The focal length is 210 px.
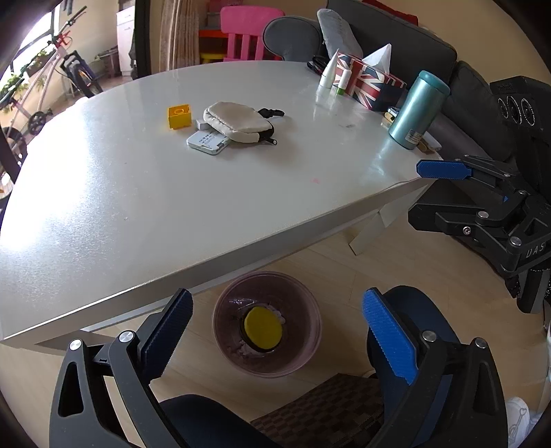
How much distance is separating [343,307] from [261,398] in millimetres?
379

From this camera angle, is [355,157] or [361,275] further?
[361,275]

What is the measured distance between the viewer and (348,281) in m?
0.680

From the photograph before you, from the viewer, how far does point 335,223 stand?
0.773 feet

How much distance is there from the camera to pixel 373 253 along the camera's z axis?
29.75 inches

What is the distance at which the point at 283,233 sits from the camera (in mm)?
193

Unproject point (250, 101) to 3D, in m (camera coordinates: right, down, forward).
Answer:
(-0.048, -0.223, 0.307)

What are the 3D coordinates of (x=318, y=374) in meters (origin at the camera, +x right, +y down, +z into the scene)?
(0.116, 0.408, 0.510)

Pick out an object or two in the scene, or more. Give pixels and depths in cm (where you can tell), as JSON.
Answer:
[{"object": "beige pouch", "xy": [238, 121], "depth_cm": 22.5}, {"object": "white table", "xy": [172, 207], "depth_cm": 18.1}, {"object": "teal tumbler", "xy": [417, 110], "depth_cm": 26.6}, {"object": "round yellow case", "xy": [263, 333]}, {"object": "flag-print tissue box", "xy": [365, 81], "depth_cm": 36.0}, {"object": "pinkish waste bin", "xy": [310, 345], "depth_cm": 38.1}]

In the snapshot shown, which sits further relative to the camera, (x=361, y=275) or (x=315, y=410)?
(x=361, y=275)

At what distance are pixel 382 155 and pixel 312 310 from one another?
31.9 centimetres

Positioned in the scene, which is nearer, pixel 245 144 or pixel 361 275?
pixel 245 144

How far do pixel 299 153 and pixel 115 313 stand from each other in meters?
0.269

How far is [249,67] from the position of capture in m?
0.423

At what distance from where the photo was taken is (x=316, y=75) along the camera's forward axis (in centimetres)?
46.6

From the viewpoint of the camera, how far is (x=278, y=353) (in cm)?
49.6

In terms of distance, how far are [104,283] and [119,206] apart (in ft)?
0.265

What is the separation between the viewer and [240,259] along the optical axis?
0.188 metres
